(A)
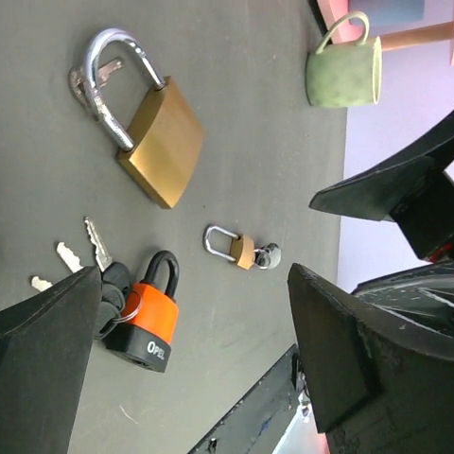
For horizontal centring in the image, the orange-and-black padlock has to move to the right.
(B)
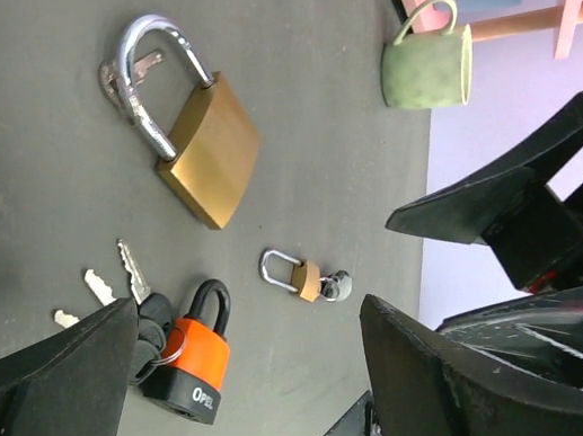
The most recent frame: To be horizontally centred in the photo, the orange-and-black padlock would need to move right.
